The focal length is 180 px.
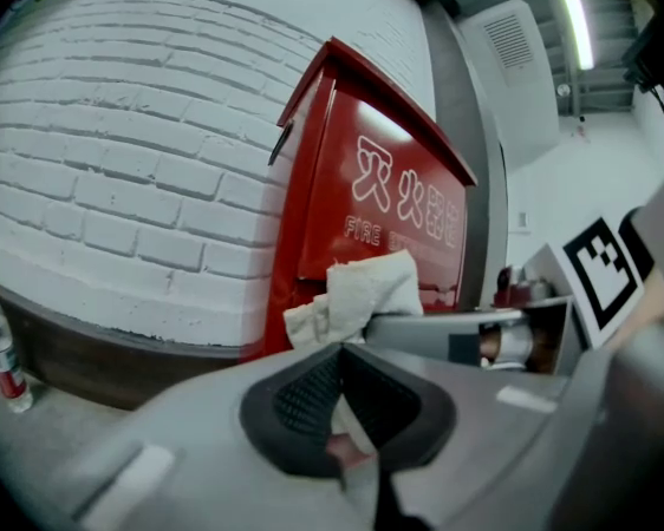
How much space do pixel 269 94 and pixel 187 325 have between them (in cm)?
49.8

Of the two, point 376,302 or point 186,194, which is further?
point 186,194

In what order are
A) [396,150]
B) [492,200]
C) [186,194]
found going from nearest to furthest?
[396,150] < [186,194] < [492,200]

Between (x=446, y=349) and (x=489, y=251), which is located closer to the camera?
(x=446, y=349)

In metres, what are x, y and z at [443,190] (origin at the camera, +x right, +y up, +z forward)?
(0.170, 0.113, 0.232)

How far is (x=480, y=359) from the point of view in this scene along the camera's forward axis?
0.241 ft

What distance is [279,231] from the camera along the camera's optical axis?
0.120 meters

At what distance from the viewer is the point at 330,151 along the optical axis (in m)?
0.129

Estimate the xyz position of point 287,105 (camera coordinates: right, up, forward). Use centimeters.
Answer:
(-6.5, 23.5, 20.2)

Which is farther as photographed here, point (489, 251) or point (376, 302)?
point (489, 251)

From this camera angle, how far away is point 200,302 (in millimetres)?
275

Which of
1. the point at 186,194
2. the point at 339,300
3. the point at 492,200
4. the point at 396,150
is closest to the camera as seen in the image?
the point at 339,300

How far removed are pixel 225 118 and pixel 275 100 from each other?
0.122 meters

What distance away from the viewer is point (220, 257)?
293 millimetres

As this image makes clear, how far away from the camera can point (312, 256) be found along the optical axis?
0.128 m

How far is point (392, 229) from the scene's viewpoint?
0.171 m

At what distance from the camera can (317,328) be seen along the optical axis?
0.124 meters

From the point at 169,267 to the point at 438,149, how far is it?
19.14 inches

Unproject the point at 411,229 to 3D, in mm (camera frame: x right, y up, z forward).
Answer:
(90, 40, 189)

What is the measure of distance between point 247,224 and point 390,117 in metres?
0.288

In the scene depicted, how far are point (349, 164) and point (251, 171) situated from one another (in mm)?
252

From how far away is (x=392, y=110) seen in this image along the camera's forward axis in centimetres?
16.3

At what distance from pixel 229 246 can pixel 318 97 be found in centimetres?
27.6
